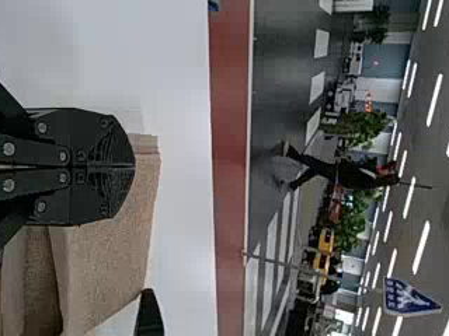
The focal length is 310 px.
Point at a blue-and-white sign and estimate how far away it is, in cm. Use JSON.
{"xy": [406, 298], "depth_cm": 286.3}
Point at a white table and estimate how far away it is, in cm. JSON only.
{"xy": [180, 210], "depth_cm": 47.4}
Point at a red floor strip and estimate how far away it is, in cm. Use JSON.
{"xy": [232, 140], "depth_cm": 286.3}
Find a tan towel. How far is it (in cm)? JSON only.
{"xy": [114, 258], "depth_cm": 30.5}
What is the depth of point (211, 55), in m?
2.227
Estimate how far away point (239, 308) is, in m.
3.944
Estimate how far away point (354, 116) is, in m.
8.875
